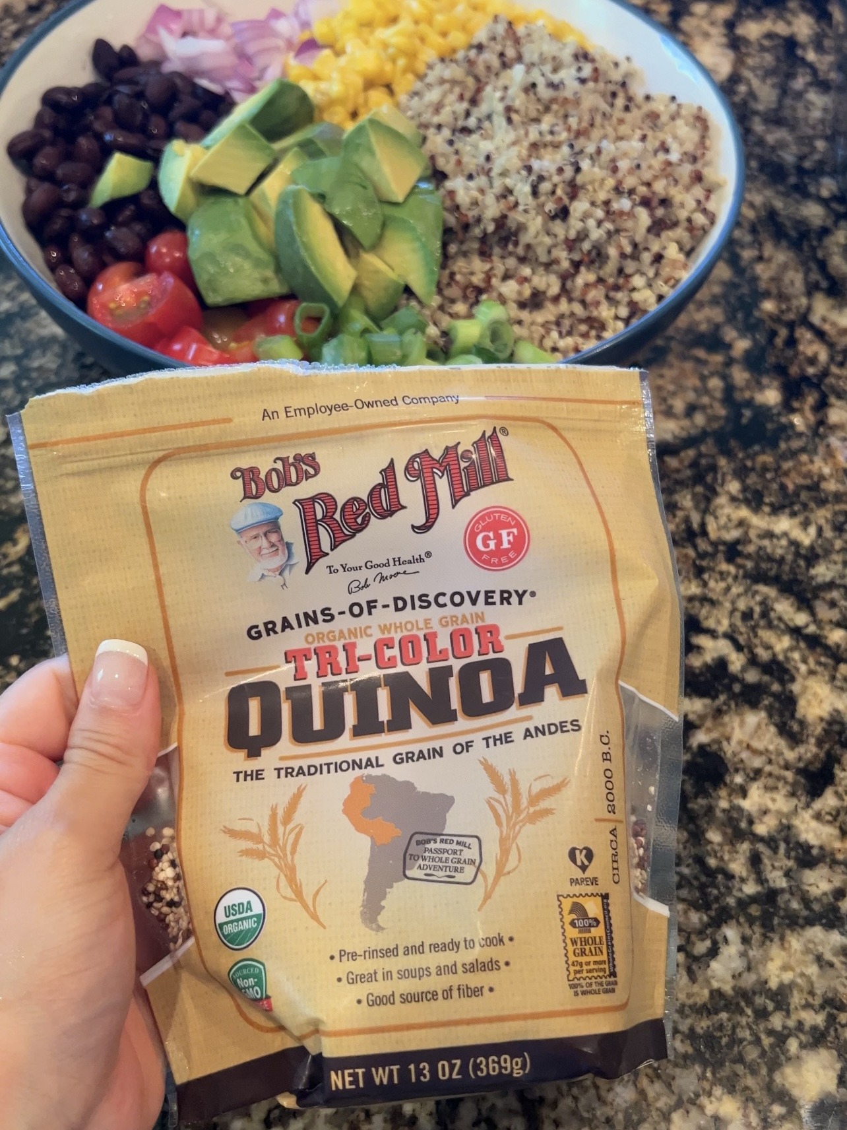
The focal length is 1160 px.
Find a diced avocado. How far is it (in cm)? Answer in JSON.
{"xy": [311, 250], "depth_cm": 35.0}
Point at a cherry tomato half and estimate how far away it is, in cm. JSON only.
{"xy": [144, 307], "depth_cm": 35.4}
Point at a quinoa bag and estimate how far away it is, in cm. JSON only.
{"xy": [384, 715], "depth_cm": 25.3}
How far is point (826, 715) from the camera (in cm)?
33.9
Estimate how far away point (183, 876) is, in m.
0.251
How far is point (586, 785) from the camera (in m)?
0.251
